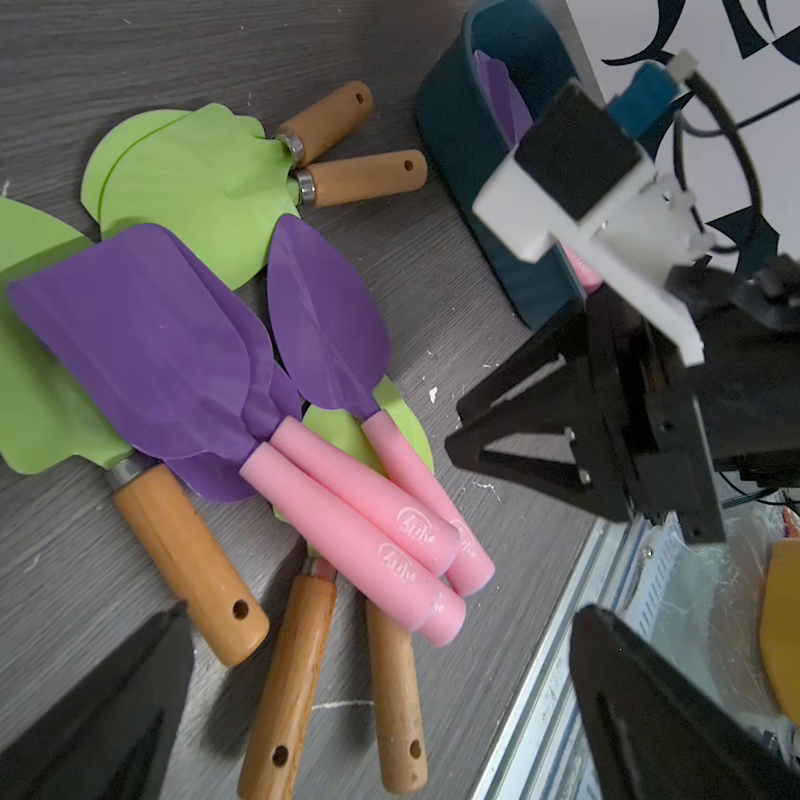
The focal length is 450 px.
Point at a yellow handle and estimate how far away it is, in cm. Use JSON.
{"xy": [225, 612], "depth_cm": 17.1}
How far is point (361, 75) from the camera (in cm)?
31.1
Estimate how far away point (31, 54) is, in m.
0.19
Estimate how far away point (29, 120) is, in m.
0.19
